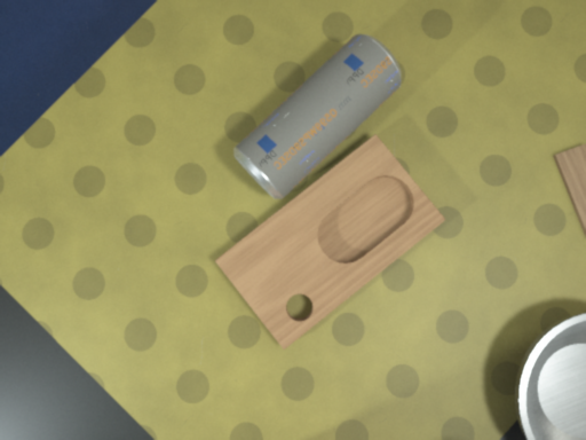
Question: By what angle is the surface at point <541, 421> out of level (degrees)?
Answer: About 30°

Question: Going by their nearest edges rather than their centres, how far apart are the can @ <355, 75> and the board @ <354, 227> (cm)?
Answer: About 0.7 centimeters

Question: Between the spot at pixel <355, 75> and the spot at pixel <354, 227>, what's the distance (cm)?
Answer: About 11.7 centimeters

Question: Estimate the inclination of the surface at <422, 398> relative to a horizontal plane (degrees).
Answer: About 0°

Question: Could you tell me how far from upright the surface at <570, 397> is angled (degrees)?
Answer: About 90°

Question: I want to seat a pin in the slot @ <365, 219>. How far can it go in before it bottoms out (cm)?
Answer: About 0.9 centimeters

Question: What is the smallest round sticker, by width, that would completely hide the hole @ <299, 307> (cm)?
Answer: About 2.1 centimeters

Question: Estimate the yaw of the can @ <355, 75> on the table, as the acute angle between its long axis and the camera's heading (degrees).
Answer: About 51°

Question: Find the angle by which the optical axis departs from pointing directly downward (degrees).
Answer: About 4°

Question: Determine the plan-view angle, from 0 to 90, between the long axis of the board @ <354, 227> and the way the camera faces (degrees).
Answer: About 56°

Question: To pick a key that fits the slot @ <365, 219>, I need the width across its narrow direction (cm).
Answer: About 4.3 centimeters

